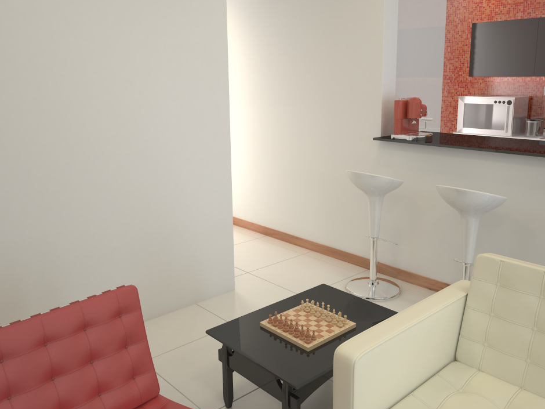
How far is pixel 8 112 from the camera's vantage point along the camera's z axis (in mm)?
2898

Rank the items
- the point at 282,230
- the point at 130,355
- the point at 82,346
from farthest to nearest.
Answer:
the point at 282,230, the point at 130,355, the point at 82,346

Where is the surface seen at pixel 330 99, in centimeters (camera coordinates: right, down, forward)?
(53, -96, 467)

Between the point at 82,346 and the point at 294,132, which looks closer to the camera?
the point at 82,346

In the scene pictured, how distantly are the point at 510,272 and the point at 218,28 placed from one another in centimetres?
260

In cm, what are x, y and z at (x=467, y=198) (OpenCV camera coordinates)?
(123, -4, 324)

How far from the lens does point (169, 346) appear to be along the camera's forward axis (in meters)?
3.41

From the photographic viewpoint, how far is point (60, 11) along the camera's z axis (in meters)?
2.98

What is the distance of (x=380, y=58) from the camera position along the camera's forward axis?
4.18 m

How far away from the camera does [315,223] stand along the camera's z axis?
5.09 m

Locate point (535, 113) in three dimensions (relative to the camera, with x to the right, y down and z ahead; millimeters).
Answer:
(3264, -1130, 6290)

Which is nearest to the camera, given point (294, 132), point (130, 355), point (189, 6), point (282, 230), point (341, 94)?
point (130, 355)

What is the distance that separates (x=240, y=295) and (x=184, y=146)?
130cm

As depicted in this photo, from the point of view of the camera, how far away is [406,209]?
14.0 ft

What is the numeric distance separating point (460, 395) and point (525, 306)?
459 mm

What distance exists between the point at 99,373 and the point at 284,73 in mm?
3610

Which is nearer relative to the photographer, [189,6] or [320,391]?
[320,391]

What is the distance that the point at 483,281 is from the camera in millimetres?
2300

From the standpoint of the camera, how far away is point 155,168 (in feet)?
11.8

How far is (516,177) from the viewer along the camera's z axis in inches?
139

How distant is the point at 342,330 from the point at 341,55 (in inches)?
106

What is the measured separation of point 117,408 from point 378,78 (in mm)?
3181

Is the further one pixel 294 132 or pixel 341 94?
pixel 294 132
